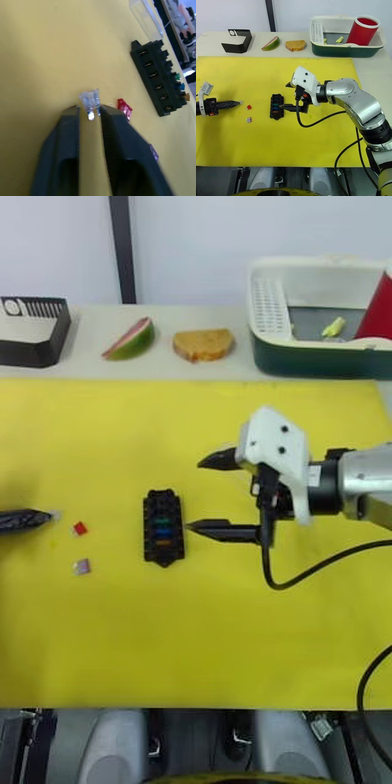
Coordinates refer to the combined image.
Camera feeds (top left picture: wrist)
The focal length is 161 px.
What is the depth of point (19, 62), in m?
0.084
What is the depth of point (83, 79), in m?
0.115
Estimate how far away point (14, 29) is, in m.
0.087
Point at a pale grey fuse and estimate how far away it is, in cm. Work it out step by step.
Pixel: (89, 101)
Endpoints: (88, 91), (94, 116)
Size in the image = sqrt((94 - 88)^2 + (116 - 91)^2) = 26 px
Real size ≈ 1.7 cm
Distance = focal length * real size / size in the image = 161 * 1.7 / 26 = 10.5 cm
